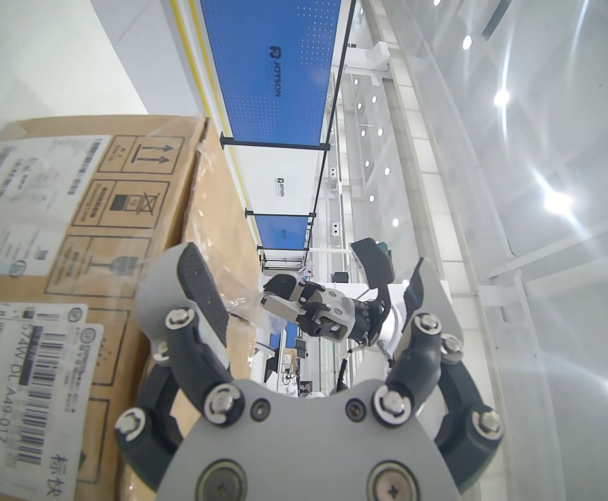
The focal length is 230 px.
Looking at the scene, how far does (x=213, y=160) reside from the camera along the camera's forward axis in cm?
18.0

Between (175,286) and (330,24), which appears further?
(330,24)

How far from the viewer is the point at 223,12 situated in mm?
1422

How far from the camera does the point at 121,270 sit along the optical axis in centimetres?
11.4

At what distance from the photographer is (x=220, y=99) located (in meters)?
2.030

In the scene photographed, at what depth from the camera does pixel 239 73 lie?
1.790 m

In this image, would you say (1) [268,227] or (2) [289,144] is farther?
(1) [268,227]

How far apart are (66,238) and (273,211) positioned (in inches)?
142.97

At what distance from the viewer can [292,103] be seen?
2.036m

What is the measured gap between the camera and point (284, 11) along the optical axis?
142.3 cm

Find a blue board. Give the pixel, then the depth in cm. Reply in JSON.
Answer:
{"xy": [266, 85], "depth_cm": 188.4}

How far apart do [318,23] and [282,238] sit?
3363 mm

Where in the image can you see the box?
(209, 199)

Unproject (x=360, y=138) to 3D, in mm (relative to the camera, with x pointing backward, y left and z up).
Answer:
(-9563, -2152, 4746)

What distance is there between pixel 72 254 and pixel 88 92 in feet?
0.772

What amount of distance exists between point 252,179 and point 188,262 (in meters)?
3.096

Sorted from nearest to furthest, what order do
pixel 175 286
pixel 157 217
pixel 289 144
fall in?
1. pixel 175 286
2. pixel 157 217
3. pixel 289 144

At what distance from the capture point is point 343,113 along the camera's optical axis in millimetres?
9570

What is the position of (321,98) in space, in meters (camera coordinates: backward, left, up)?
(-1.989, -0.099, 1.357)
